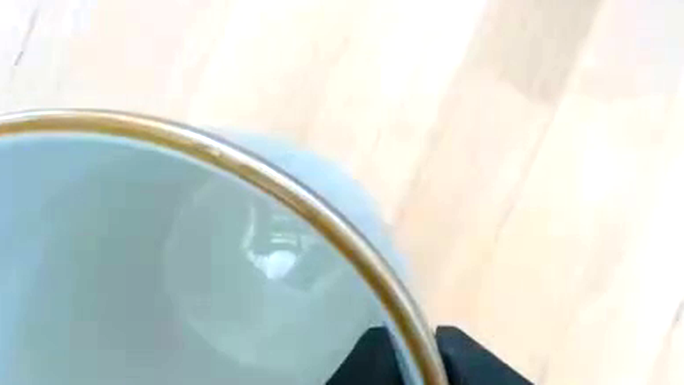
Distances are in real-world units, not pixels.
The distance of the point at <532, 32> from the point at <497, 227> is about 3.4 inches.
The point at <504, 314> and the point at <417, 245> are 2.0 inches apart.
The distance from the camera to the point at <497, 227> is 9.9 inches.
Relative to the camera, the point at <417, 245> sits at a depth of 9.8 inches.
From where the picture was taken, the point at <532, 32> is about 10.1 inches away.
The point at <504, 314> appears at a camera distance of 10.0 inches.
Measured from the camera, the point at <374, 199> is 9.7 inches away.
